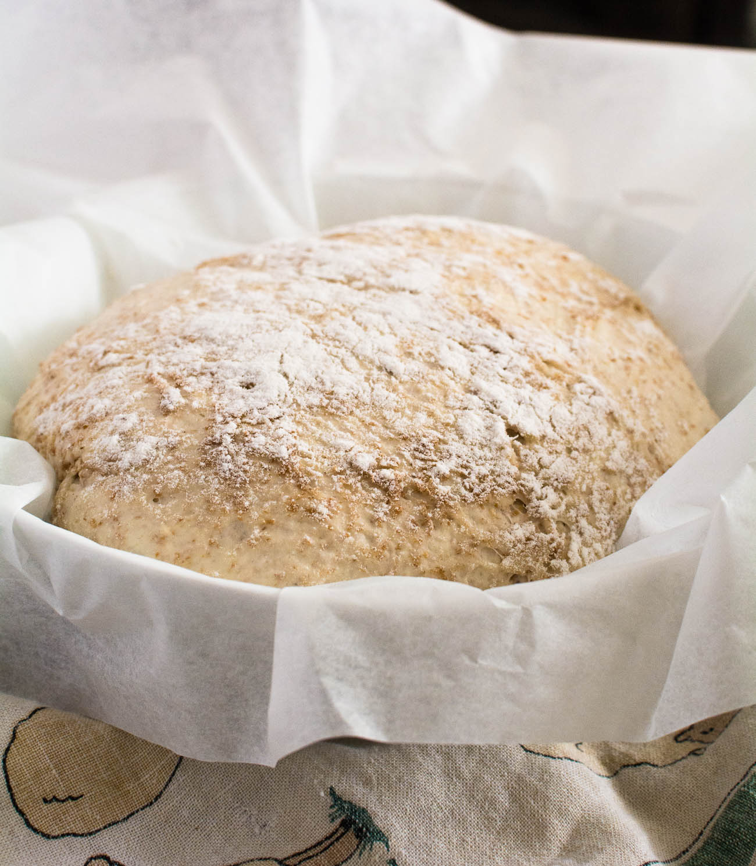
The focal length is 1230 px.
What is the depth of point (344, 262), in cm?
43.1
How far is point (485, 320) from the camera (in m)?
0.408
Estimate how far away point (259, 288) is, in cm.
42.3
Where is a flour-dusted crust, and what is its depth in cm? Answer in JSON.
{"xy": [368, 409], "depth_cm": 37.2}
